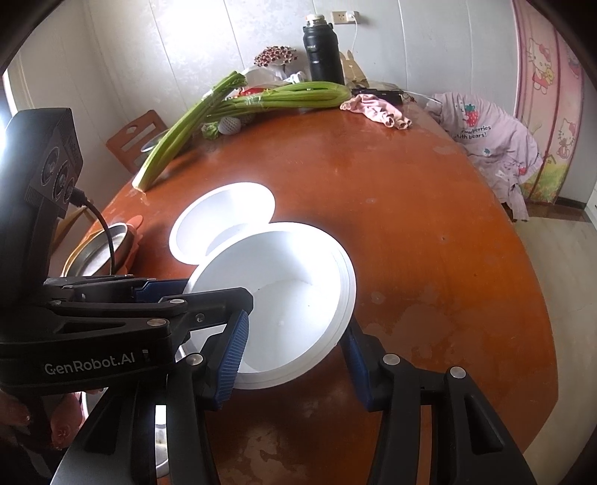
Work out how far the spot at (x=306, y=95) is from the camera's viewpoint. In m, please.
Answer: Roughly 0.481 m.
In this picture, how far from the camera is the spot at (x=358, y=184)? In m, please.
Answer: Roughly 0.285 m.
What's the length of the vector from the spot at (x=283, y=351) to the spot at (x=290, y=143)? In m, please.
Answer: Roughly 0.386 m.
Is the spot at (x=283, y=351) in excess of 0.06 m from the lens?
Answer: Yes.
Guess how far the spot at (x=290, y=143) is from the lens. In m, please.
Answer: Roughly 0.407 m.
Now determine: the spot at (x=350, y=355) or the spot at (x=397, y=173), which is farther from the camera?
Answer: The spot at (x=397, y=173).
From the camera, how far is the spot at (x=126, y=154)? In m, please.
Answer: Roughly 0.872 m.
